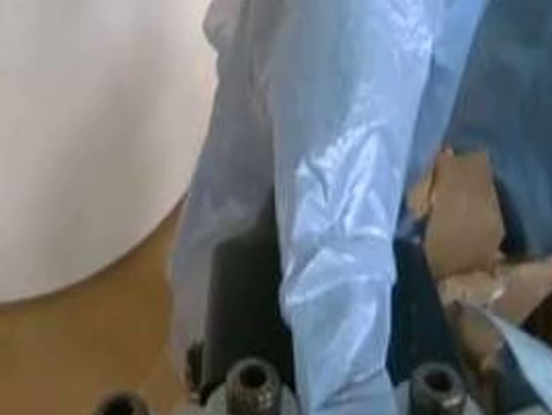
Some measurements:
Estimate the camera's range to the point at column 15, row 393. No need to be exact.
approx. 42 centimetres

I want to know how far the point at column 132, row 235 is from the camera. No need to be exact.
approx. 45 centimetres

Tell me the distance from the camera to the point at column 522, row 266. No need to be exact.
approx. 25 centimetres

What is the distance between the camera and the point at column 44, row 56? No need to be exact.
approx. 30 centimetres

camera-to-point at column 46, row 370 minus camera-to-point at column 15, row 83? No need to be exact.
approx. 13 centimetres

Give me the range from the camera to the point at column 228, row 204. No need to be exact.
approx. 14 centimetres

